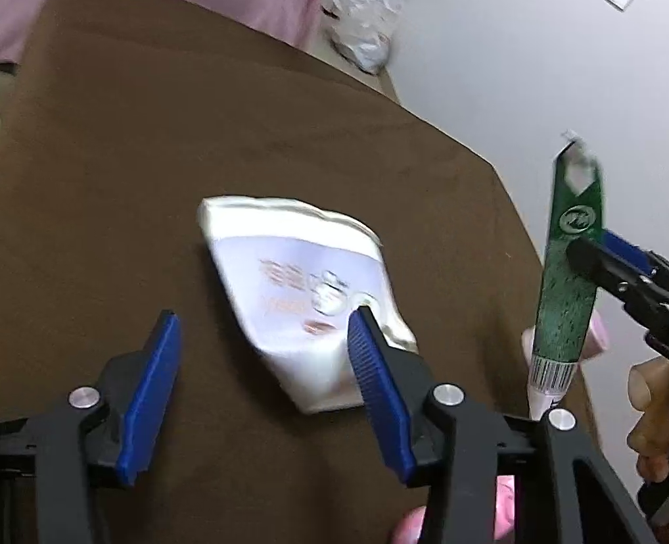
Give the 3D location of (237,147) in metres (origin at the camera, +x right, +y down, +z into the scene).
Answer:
(-0.052, -0.068, 0.209)

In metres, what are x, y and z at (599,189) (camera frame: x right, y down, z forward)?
(0.141, -0.036, 0.175)

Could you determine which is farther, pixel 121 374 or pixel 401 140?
pixel 401 140

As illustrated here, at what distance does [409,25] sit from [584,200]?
177.9 centimetres

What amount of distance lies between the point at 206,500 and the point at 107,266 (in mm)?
92

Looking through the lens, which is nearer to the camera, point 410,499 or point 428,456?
point 428,456

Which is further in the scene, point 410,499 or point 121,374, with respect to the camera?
point 410,499

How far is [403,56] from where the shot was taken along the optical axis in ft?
5.179

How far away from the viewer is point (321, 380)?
5.39 inches

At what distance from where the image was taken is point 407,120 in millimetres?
401

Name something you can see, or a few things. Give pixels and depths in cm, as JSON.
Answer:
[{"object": "crushed white paper cup", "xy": [299, 277], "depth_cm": 15.7}, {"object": "brown table", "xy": [134, 98], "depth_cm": 17.8}, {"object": "white plastic bag", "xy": [362, 20], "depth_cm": 148.9}, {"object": "carton", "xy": [564, 289], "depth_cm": 19.6}]

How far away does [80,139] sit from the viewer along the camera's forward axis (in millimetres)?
147

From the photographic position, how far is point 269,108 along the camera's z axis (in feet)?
0.812

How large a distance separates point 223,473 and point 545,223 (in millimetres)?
959

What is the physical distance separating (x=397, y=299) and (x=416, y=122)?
265mm

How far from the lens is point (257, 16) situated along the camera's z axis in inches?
13.75

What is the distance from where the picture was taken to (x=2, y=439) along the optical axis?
0.191 ft

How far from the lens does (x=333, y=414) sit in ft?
0.543
